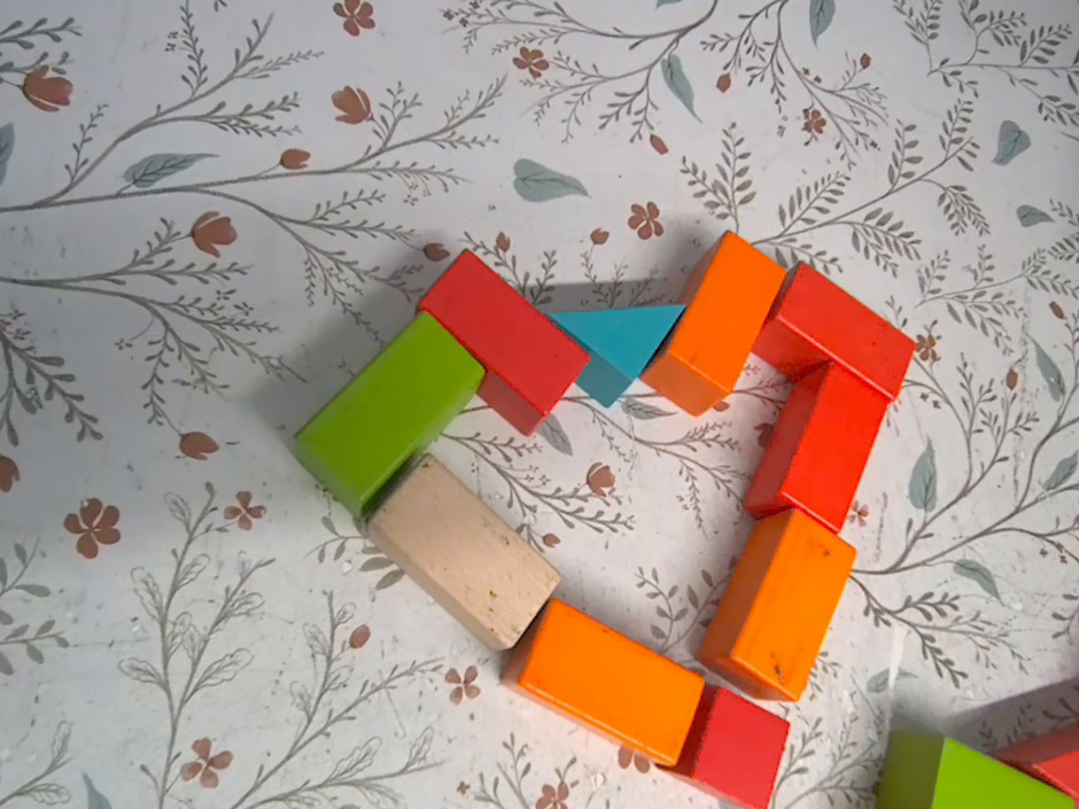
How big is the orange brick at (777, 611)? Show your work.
Physical size ≈ 6.4 cm
Opposite edges: (743, 690), (817, 521)
Apparent size = √((817 - 743)² + (690 - 521)²) = 184 px
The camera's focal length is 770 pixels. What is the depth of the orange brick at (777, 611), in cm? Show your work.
Distance = focal length · physical size / apparent size = 770 · 6.4 / 184 = 26.8 cm
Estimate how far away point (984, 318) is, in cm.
36.8
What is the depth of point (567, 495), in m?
0.29
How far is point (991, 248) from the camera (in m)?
0.38
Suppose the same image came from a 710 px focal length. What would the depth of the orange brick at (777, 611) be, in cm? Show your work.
Distance = focal length · physical size / apparent size = 710 · 6.4 / 184 = 24.7 cm
